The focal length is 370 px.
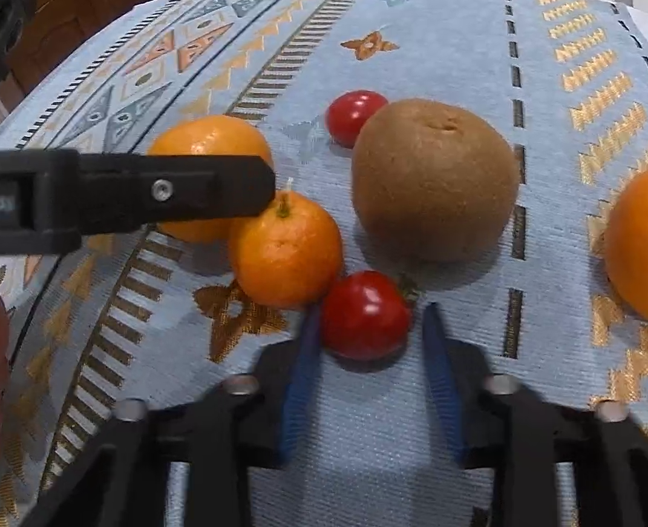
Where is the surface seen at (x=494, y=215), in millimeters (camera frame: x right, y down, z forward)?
(52, -14, 107)

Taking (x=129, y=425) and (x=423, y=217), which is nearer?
(x=129, y=425)

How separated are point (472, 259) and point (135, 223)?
0.383 feet

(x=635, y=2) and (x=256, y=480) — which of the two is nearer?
(x=256, y=480)

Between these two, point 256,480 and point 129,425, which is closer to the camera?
point 129,425

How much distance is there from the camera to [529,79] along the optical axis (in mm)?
186

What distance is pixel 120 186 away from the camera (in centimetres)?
7.9

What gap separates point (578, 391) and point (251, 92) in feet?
0.778

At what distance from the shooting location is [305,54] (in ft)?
0.773

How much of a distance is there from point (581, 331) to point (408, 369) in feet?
0.218

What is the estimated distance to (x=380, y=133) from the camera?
10.9 centimetres

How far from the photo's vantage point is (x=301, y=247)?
0.379 feet

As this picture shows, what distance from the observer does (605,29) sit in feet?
0.690

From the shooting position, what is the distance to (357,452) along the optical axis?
0.362ft

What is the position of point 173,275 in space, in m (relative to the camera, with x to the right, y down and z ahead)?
(-0.067, 0.006, 0.159)

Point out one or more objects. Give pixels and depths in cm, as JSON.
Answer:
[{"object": "brown kiwi", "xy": [435, 180], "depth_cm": 10.0}, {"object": "mandarin", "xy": [287, 249], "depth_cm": 11.5}, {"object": "red tomato", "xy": [365, 316], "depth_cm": 10.9}]

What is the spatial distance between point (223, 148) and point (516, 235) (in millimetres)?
119

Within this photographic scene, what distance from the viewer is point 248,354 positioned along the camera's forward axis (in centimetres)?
13.4
